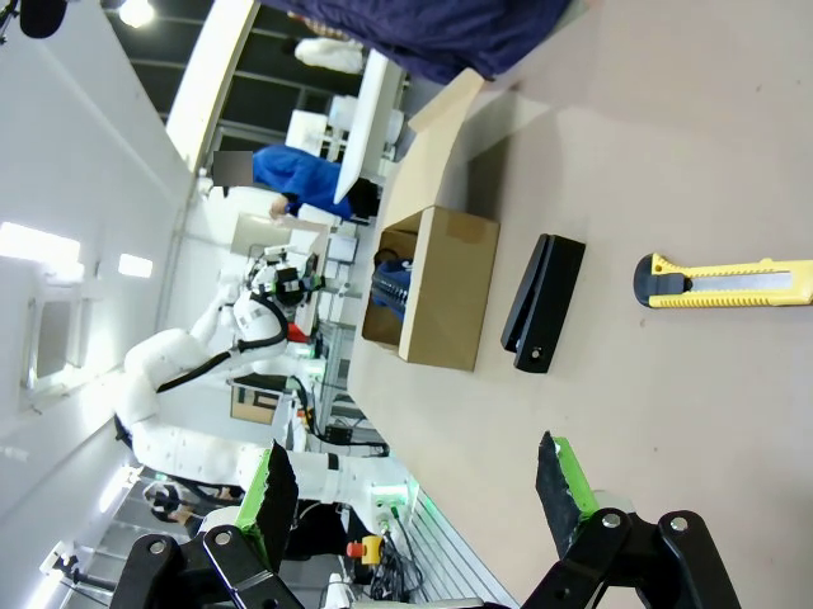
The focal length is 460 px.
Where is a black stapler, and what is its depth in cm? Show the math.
Pixel: (545, 303)
Edge pixels: (519, 369), (563, 237)
Apparent span = sqrt((563 - 519)**2 + (369 - 237)**2) = 139 px
Physical span ~ 12.2 cm
Depth = focal length * physical span / apparent span = 460 * 12.2 / 139 = 40.4 cm
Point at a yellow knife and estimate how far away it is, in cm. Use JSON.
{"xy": [724, 283], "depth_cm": 22.9}
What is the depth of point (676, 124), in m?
0.282
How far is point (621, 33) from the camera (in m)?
0.347
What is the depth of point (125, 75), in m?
2.673
